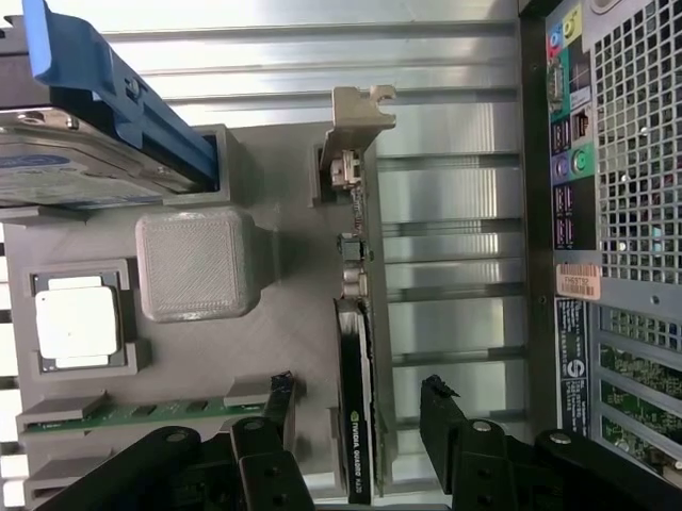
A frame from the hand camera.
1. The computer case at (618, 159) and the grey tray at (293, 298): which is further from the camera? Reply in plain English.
Looks like the grey tray.
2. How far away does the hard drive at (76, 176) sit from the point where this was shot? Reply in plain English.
Estimated at 15.3 cm.
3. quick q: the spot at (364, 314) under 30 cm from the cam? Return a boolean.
true
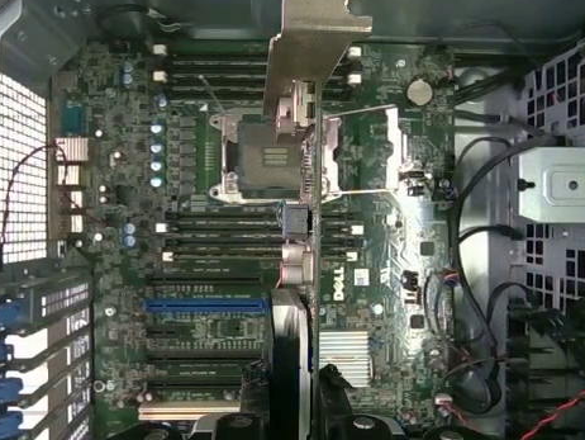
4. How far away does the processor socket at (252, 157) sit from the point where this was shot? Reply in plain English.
Estimated at 39.0 cm.
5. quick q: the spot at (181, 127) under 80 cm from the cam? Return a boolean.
true
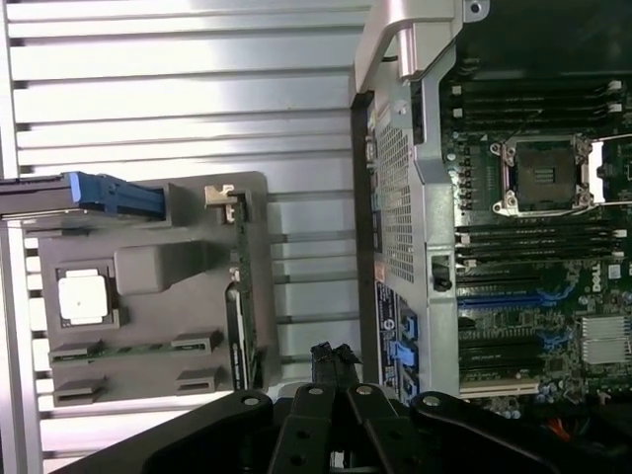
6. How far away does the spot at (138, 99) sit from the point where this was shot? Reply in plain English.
Estimated at 37.2 cm.
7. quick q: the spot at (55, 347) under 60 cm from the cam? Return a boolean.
true
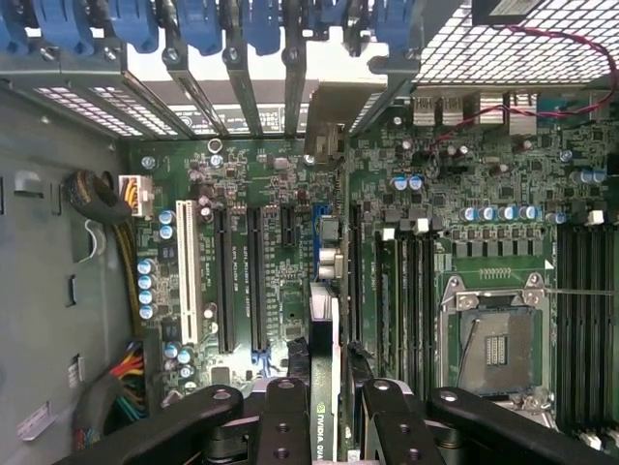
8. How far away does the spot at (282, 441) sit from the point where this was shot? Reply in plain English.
Estimated at 7.9 cm.
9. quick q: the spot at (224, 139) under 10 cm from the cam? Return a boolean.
false
